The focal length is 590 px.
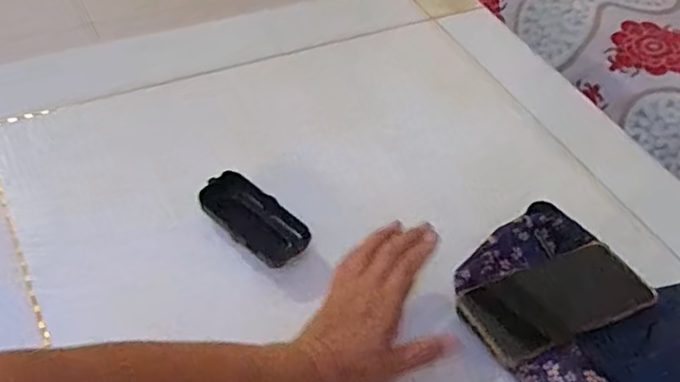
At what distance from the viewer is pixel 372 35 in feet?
2.569

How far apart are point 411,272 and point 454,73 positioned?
37.6 centimetres

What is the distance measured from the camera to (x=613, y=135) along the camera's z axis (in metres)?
0.940

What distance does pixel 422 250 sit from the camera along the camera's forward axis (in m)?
0.496

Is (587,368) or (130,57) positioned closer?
(587,368)

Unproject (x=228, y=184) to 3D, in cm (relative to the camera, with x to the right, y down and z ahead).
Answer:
(-10.4, -0.6, 55.3)

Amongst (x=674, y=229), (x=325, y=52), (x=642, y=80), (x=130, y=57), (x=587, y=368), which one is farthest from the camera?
(x=642, y=80)

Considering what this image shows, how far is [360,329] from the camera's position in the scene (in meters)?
0.448

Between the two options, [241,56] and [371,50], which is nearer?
[241,56]

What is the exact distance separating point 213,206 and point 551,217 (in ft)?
1.071

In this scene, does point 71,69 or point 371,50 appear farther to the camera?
point 371,50

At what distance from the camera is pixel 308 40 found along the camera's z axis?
74.9cm

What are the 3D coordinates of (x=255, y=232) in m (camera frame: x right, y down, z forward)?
(-0.077, 0.038, 0.538)

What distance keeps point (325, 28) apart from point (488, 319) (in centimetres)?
43.8

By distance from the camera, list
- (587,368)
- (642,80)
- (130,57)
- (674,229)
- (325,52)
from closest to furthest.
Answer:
1. (587,368)
2. (130,57)
3. (325,52)
4. (674,229)
5. (642,80)

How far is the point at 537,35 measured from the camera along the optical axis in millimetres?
1080

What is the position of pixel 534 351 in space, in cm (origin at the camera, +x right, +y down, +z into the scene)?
(16.1, 13.3, 49.2)

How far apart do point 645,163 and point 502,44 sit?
0.295 meters

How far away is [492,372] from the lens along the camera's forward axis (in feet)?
1.632

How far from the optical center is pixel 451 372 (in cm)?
49.3

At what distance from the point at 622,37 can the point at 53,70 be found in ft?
2.907

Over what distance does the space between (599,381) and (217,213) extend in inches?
13.85

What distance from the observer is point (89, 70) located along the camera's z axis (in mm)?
679
